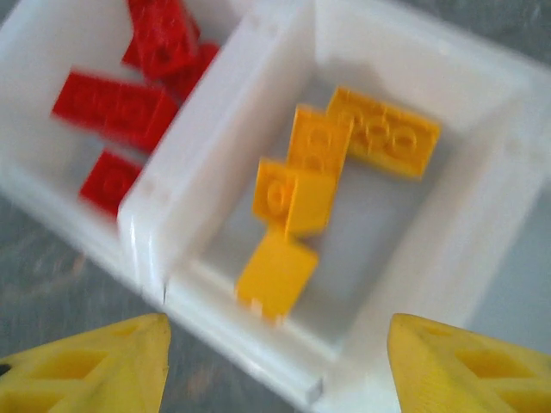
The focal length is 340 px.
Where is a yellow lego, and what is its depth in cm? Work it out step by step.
Location: (394, 139)
Endpoints: (331, 116), (431, 154)
Apparent span = √((431 - 331)² + (154 - 116)²) = 107 px
Actual span ≈ 6.0 cm
Depth = focal length × actual span / apparent span = 340 × 6.0 / 107 = 19.1 cm
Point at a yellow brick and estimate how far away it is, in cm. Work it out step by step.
Location: (276, 274)
Endpoints: (255, 310), (295, 242)
Apparent span = √((295 - 255)² + (310 - 242)²) = 79 px
Actual span ≈ 4.1 cm
Depth = focal length × actual span / apparent span = 340 × 4.1 / 79 = 17.6 cm
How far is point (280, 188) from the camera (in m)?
0.181
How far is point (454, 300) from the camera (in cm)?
12.3
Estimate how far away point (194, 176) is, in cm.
14.6
